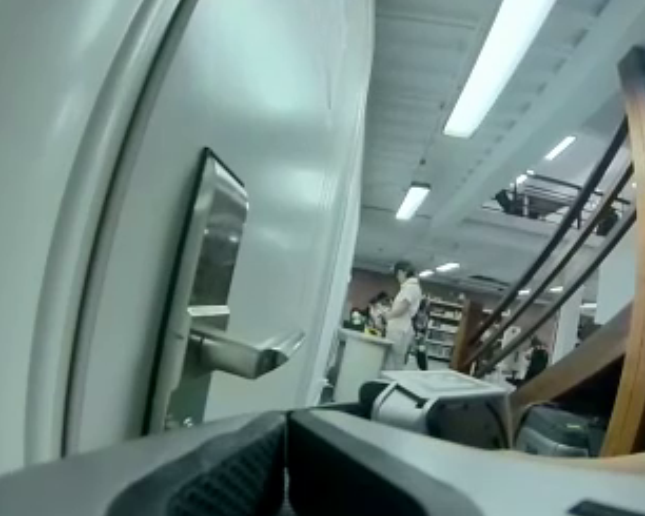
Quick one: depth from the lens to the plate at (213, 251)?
The z-distance from the camera to the plate at (213, 251) is 20.7 centimeters.
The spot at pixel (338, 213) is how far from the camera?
In this image, the depth of the spot at pixel (338, 213) is roughly 103.9 centimeters.
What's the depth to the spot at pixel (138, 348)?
The photo places the spot at pixel (138, 348) at a depth of 15.5 centimeters.
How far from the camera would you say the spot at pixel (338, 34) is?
The spot at pixel (338, 34) sits 55.7 centimeters from the camera.
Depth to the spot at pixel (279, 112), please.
The estimated depth of the spot at pixel (279, 112) from the camera is 32.2 centimeters.
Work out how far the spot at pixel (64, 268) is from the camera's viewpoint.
Along the camera's viewing axis, the spot at pixel (64, 268) is 10.0 centimeters out.
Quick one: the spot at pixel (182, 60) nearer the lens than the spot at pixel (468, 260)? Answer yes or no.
yes
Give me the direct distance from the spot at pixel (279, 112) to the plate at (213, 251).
In the real scene, the spot at pixel (279, 112) and the plate at (213, 251) are separated by 19.3 centimeters, point to point.
